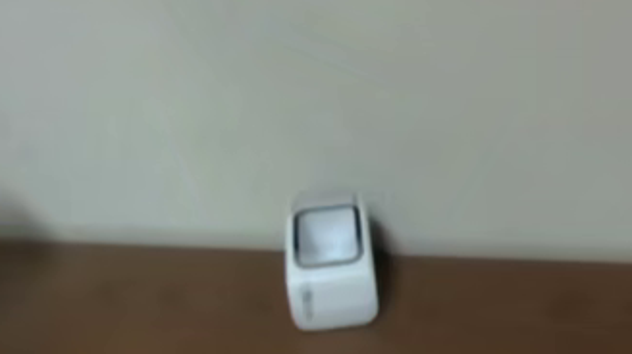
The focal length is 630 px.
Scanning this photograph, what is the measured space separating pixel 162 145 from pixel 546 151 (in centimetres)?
44.0

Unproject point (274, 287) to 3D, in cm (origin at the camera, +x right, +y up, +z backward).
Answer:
(-4.5, -12.6, -71.6)

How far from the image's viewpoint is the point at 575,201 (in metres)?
0.618

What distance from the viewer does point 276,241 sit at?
777 mm

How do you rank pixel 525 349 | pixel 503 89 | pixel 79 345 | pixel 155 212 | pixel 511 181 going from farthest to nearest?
pixel 155 212, pixel 79 345, pixel 511 181, pixel 503 89, pixel 525 349

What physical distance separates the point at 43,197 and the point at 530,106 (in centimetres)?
64.2

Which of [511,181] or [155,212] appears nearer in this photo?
[511,181]

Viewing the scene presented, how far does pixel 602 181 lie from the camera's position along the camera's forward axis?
59.8cm

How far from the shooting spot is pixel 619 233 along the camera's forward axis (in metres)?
0.618

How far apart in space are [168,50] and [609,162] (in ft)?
1.565

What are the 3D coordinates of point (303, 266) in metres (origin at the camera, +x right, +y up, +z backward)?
(-0.011, -0.089, -0.622)

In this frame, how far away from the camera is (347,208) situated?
66.3 cm

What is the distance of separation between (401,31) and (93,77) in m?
0.371

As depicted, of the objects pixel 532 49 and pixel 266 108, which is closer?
pixel 532 49

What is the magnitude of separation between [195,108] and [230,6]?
0.130 m

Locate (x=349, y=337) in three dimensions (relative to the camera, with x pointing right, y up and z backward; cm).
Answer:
(3.5, -16.0, -61.7)

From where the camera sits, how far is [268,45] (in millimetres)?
658

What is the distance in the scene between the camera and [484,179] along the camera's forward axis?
2.108 ft

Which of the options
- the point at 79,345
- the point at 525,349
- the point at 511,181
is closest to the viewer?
the point at 525,349

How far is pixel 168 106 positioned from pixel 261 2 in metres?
0.176

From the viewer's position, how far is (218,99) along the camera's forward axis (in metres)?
0.710

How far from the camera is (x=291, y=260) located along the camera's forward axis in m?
0.628
